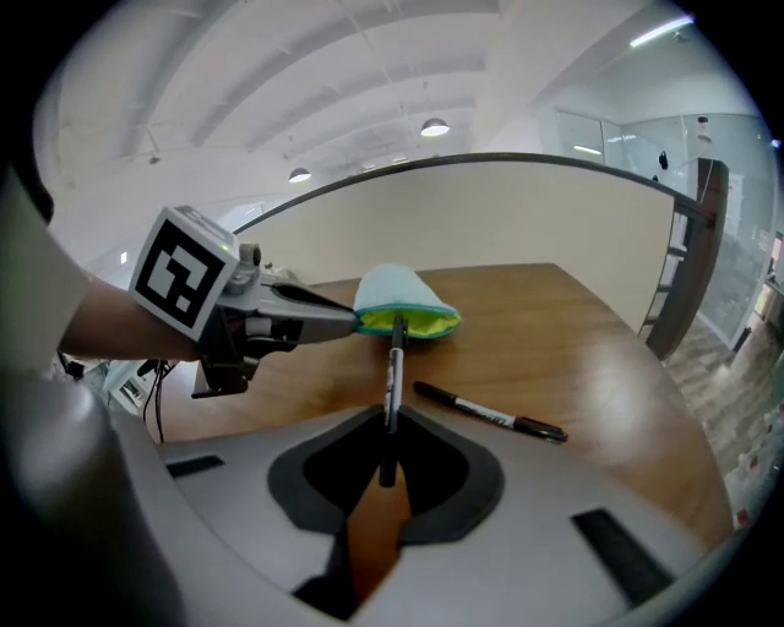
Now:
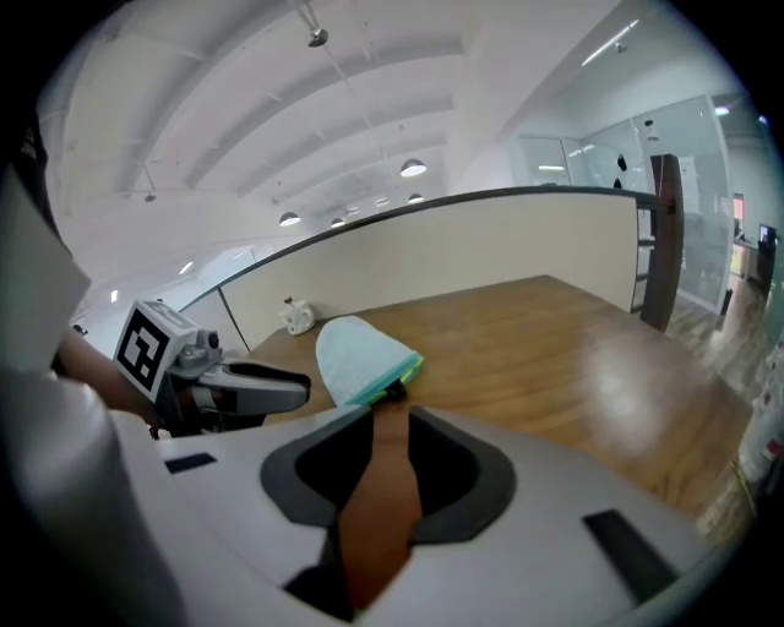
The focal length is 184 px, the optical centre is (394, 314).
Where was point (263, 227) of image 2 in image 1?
[273, 183]
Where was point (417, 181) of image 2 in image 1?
[439, 142]
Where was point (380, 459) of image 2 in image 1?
hidden
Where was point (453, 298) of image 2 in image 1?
[434, 277]
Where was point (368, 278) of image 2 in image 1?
[345, 246]
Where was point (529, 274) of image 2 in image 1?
[532, 260]
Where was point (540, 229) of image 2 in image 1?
[554, 208]
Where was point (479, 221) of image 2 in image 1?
[477, 188]
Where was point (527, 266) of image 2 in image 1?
[530, 250]
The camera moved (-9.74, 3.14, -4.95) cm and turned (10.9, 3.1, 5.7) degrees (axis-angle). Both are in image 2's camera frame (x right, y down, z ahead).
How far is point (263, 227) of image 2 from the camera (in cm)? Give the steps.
Same point in image 1: (273, 183)
Lens distortion: too large to triangulate
Depth ≈ 402.6 cm
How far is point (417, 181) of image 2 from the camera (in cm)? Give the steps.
Same point in image 1: (439, 142)
Lens distortion: too large to triangulate
Depth ≈ 427.4 cm
